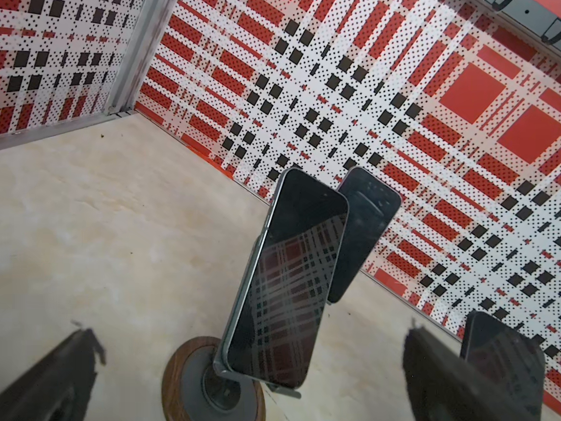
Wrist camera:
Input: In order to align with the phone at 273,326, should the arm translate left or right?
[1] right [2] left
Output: 1
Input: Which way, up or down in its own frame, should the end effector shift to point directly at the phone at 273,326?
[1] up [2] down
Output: 2
